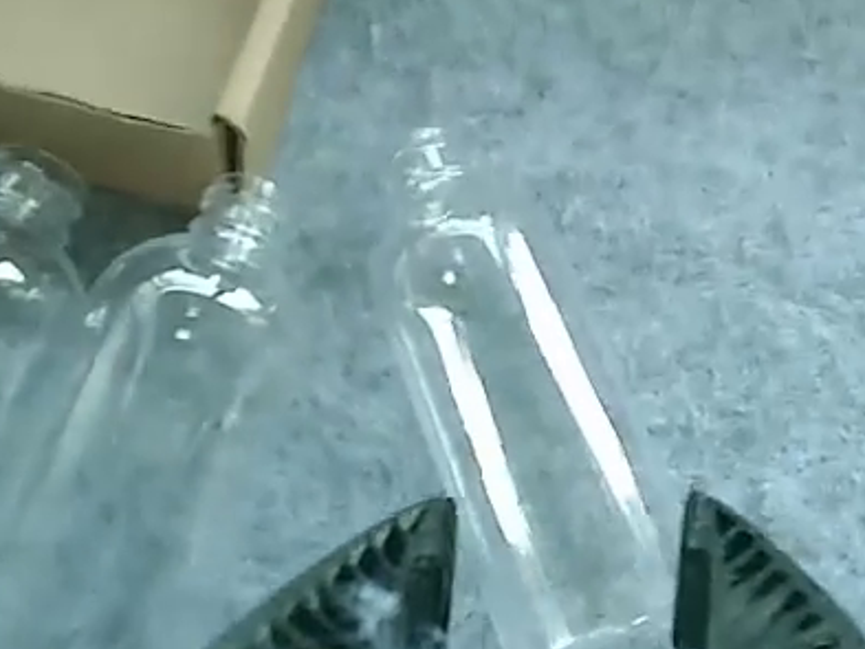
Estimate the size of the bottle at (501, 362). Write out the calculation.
Real size ≈ 12.5 cm
Edges: (419, 131), (601, 642)
Size in the image = √((601 − 419)² + (642 − 131)²) = 542 px
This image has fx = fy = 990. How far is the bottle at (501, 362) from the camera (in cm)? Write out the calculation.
Distance = focal length × real size / size in the image = 990 × 12.5 / 542 = 22.8 cm
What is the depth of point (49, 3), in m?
0.228
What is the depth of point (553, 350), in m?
0.226
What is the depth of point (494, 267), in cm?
23.0
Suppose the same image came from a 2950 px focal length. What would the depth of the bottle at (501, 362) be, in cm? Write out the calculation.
Distance = focal length × real size / size in the image = 2950 × 12.5 / 542 = 68.0 cm
